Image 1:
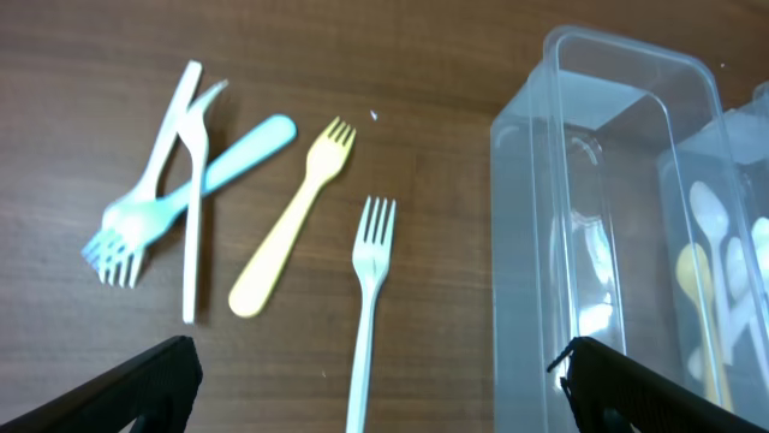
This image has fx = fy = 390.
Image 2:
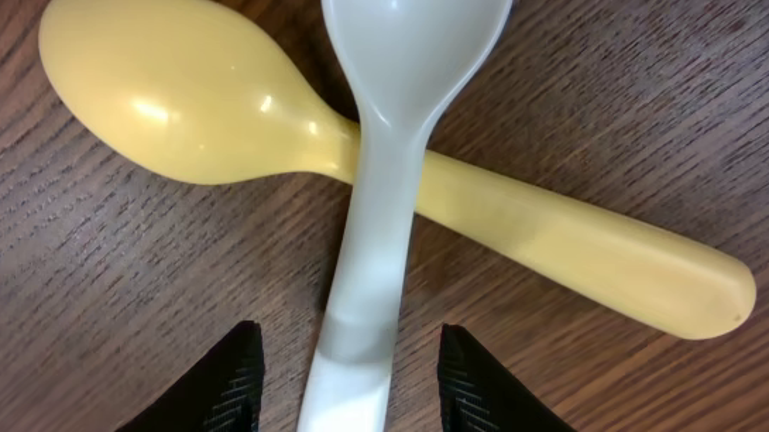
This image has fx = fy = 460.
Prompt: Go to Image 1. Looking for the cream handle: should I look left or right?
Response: left

